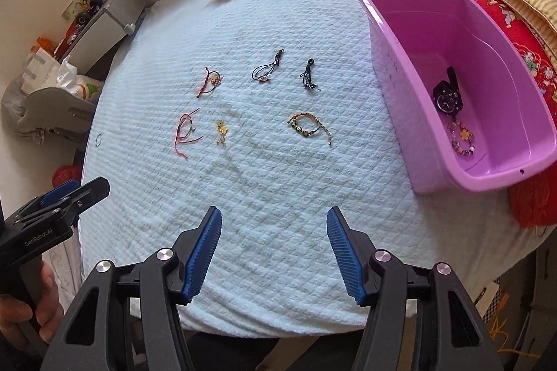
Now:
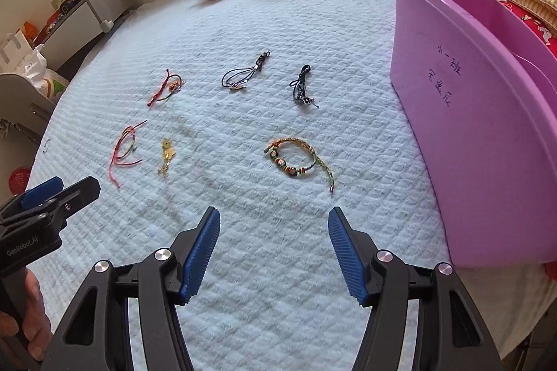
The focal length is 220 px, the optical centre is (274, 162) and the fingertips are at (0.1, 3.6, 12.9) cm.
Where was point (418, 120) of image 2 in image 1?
[386, 95]
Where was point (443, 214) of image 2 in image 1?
[405, 158]
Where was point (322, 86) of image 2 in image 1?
[323, 74]
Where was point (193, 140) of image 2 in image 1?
[239, 119]
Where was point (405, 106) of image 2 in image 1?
[381, 85]
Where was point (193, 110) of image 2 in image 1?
[235, 98]
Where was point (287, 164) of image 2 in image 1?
[302, 129]
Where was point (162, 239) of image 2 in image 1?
[227, 185]
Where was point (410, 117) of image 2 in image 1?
[383, 92]
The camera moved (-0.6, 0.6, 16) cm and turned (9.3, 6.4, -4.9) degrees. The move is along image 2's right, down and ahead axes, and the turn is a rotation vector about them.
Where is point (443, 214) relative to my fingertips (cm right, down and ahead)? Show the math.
In image 1: (405, 158)
Lens distortion: too large to triangulate
Depth: about 18.4 cm
Right of the camera: about 18.7 cm
Down from the camera: about 5.8 cm
Offset = (right, down, depth) - fingertips = (18.7, 5.8, 18.4) - (0.1, 3.6, 12.9) = (18.6, 2.2, 5.5) cm
Between the fingers? no
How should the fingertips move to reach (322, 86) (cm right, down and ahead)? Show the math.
In image 1: (323, 74)
Lens distortion: too large to triangulate
Depth: about 30.7 cm
Right of the camera: about 7.2 cm
Down from the camera: about -11.2 cm
Offset = (right, down, depth) - fingertips = (7.2, -11.2, 30.7) - (0.1, 3.6, 12.9) = (7.1, -14.8, 17.8) cm
Between the fingers? no
